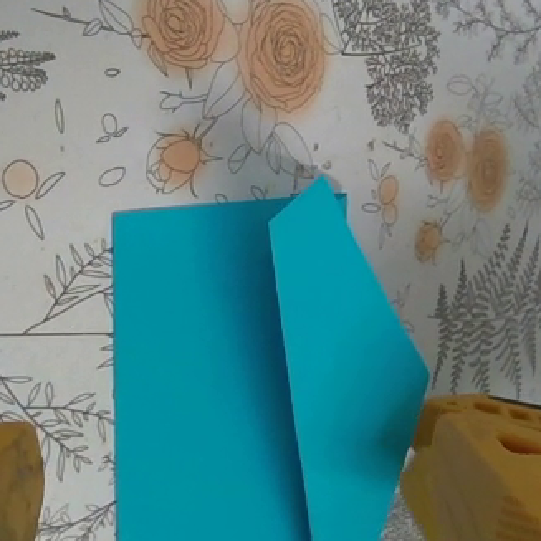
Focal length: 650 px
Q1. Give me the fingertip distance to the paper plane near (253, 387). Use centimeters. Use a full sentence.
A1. From the end effector fingertips to the paper plane near (253, 387) it is 12.6 centimetres.

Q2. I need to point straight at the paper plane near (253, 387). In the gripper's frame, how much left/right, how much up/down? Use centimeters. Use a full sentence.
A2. The gripper should go 0.8 centimetres to the right and 7.6 centimetres down.

